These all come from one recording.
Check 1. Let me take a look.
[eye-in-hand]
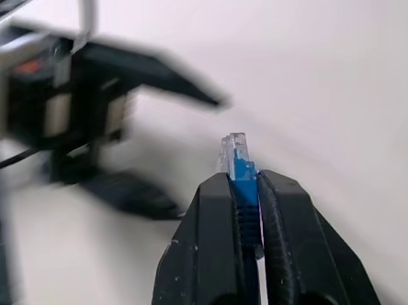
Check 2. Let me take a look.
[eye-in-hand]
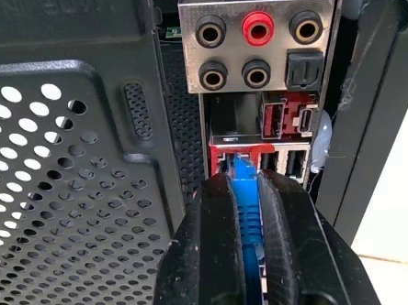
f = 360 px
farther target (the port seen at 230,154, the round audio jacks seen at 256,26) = The port.
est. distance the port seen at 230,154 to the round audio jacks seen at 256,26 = 1.8 inches.
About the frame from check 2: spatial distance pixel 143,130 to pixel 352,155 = 2.4 inches.
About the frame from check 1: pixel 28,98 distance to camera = 6.5 inches.
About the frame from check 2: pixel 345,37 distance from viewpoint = 3.6 inches.
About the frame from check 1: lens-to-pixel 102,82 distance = 6.9 inches.
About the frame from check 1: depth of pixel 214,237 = 2.7 inches.
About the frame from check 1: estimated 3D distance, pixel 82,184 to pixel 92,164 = 0.8 inches.
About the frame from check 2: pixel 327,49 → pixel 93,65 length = 2.3 inches.
